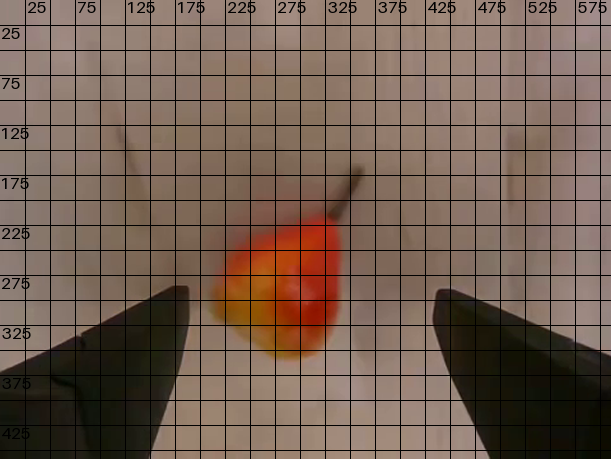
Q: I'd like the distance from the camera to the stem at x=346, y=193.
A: about 10.5 centimeters
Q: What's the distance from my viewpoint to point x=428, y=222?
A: about 10.9 centimeters
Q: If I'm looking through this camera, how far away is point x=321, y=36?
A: about 9.3 centimeters
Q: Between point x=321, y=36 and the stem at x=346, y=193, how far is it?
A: about 3.7 centimeters
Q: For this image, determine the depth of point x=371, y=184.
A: about 10.4 centimeters
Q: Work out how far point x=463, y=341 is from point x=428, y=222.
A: about 3.1 centimeters
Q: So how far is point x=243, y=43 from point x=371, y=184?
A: about 4.5 centimeters
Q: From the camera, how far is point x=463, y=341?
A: about 9.3 centimeters
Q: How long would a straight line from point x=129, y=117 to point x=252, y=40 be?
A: about 3.4 centimeters
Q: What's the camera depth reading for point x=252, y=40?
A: about 9.2 centimeters
